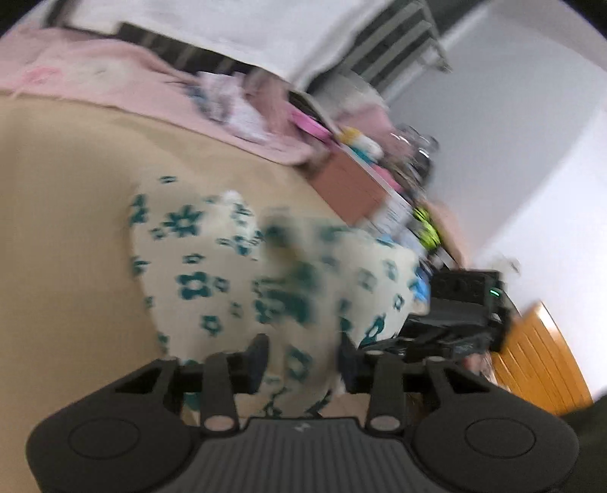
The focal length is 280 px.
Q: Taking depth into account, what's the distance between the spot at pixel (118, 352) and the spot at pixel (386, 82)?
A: Around 1357 millimeters.
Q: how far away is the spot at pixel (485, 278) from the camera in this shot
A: Its depth is about 262 millimeters.
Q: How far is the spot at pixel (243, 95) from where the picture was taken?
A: Its depth is about 633 millimeters.
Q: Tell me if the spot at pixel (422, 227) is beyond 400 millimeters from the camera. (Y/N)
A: Y
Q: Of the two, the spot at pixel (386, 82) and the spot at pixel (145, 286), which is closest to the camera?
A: The spot at pixel (145, 286) is closest.
